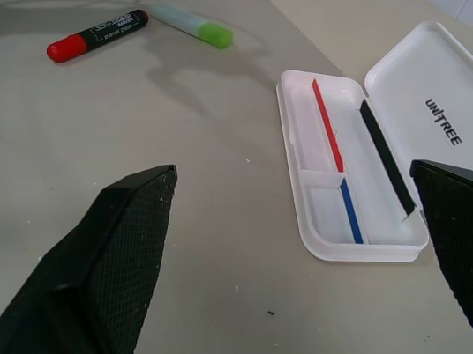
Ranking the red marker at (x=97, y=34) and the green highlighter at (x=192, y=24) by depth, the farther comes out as the green highlighter.
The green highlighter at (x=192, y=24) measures 2.4 centimetres across.
